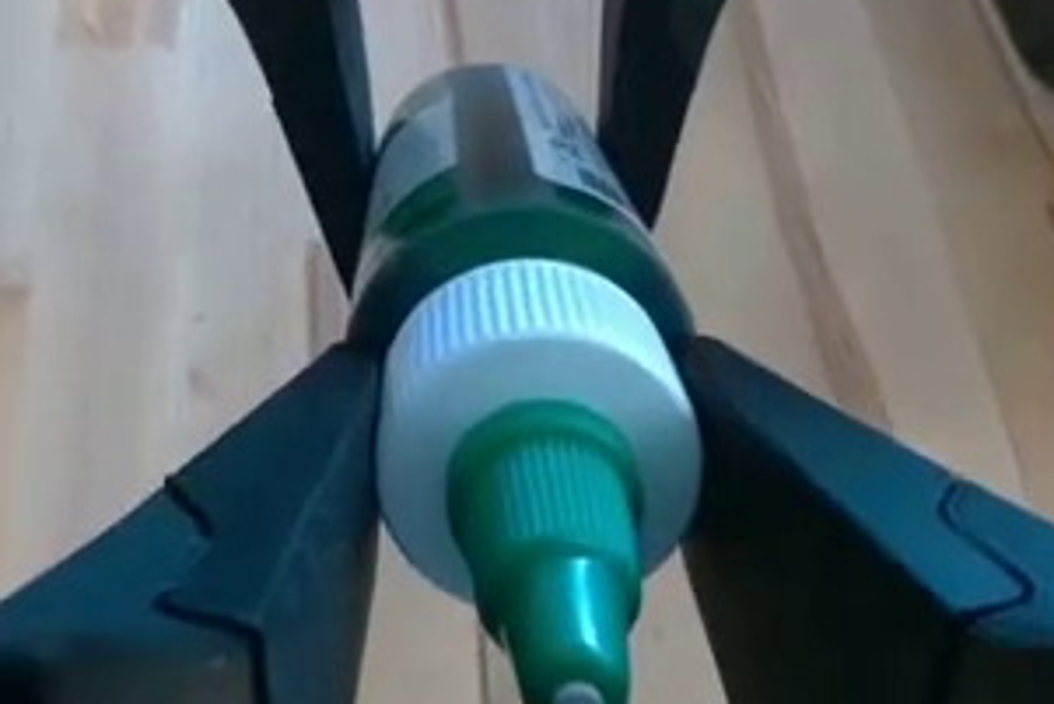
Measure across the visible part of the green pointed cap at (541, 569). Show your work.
Actual size ≈ 1.2 cm
Endpoints: (469, 572), (637, 566)
Size in the image = √((637 - 469)² + (572 - 566)²) = 168 px
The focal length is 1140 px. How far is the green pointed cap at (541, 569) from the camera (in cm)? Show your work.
Depth = focal length × actual size / size in the image = 1140 × 1.2 / 168 = 8.1 cm
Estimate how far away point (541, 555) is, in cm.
8.1
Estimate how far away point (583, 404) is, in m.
0.091
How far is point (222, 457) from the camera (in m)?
0.079
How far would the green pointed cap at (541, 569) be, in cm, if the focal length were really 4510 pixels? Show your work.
Depth = focal length × actual size / size in the image = 4510 × 1.2 / 168 = 32.2 cm
